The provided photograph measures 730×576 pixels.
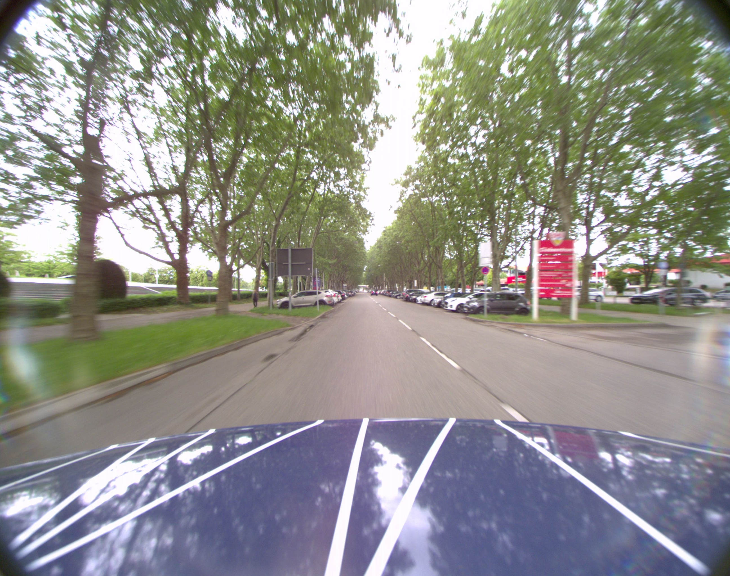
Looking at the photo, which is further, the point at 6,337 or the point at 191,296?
the point at 191,296

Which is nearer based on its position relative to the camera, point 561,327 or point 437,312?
point 561,327

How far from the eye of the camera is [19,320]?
37.3 feet

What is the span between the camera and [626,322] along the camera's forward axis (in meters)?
11.4

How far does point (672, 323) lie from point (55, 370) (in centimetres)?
2136

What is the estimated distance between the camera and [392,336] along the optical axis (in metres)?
8.87

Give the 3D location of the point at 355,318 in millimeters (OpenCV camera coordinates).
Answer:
(-603, 1573, 14622)

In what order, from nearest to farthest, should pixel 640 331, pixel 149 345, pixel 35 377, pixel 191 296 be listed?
pixel 35 377 → pixel 149 345 → pixel 640 331 → pixel 191 296

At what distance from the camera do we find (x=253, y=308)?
2312 centimetres

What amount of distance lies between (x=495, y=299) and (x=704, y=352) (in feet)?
31.8

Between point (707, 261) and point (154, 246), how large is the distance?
59799 millimetres

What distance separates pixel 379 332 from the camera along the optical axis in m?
9.98

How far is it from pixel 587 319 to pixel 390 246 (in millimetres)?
43074

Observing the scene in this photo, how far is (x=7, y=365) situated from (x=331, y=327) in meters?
8.57

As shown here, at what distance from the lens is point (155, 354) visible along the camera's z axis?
5419mm

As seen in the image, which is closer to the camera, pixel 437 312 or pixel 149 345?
pixel 149 345

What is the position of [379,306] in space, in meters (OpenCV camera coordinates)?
(1.30, 1.50, 24.77)

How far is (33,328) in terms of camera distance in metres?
10.2

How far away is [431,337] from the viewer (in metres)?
8.71

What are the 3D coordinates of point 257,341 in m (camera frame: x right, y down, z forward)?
(-3.33, 1.53, 7.84)

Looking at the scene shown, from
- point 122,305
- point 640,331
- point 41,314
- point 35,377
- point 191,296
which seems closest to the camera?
point 35,377

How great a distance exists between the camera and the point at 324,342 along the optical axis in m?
8.22

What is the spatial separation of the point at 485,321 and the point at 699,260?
114ft
